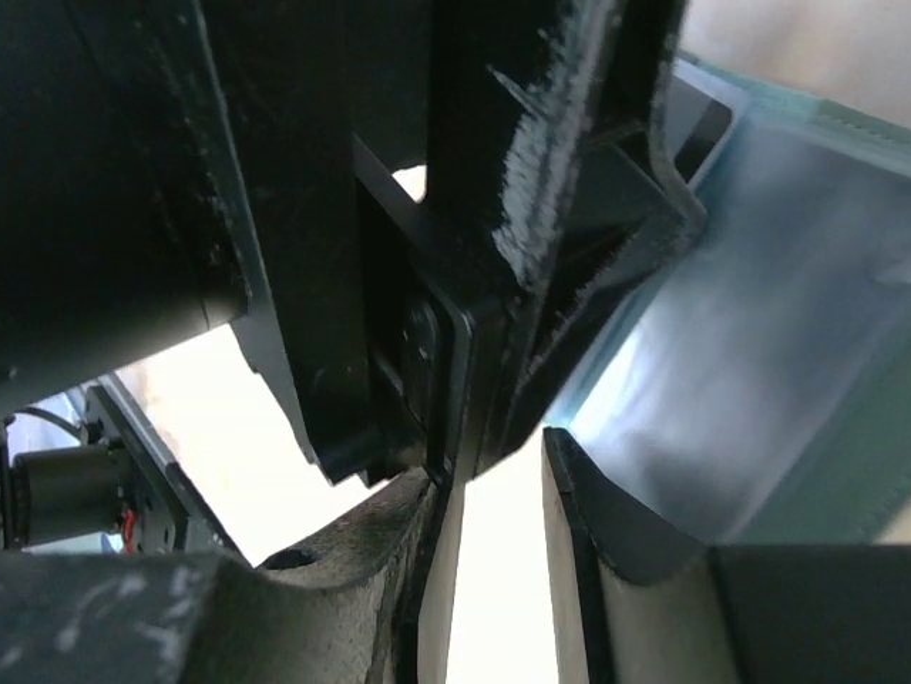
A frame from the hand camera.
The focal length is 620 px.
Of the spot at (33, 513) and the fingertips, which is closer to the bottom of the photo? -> The spot at (33, 513).
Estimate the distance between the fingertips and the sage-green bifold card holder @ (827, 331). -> 7.4 cm.
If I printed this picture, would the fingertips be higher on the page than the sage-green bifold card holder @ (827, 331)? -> No.
